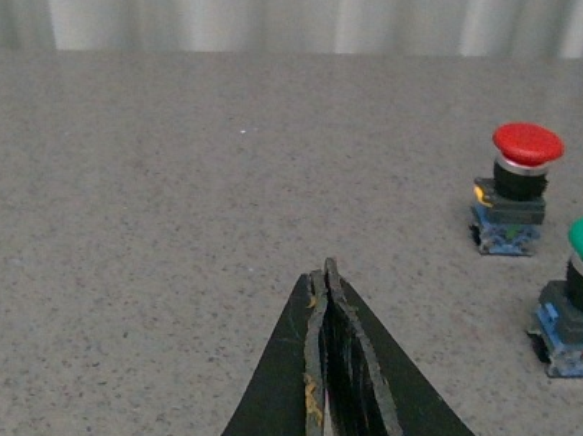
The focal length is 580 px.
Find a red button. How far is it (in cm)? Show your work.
Position in the image: (526, 144)
Endpoints: (495, 144), (563, 144)
Apparent size = 563 - 495 = 68 px
Real size ≈ 3.6 cm
Depth = focal length · real size / apparent size = 580 · 3.6 / 68 = 30.7 cm
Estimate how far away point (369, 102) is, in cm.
55.1
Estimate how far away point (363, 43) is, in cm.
64.5
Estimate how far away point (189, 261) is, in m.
0.35
